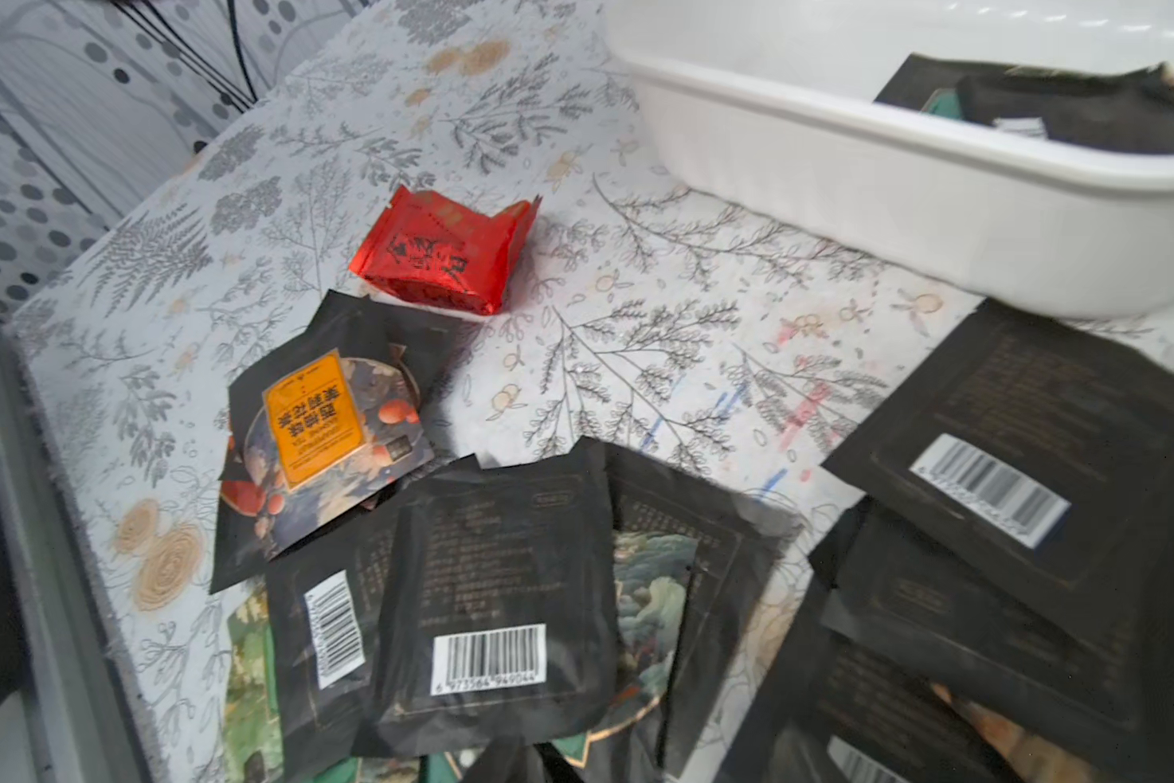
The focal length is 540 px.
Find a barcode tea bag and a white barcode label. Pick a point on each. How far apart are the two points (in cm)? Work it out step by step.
Barcode tea bag: pixel (1042, 447), depth ~ 15.1 cm
White barcode label: pixel (979, 480), depth ~ 15.1 cm
Gap across the image ~ 2.0 cm
Depth gap = 15.1 - 15.1 = 0.0 cm
Distance = sqrt(gap across the image**2 + depth gap**2) = sqrt(2.0**2 + 0.0**2) = 2.0 cm
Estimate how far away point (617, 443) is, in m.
0.212
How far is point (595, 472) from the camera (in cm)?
19.6
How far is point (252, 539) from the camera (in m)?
0.228
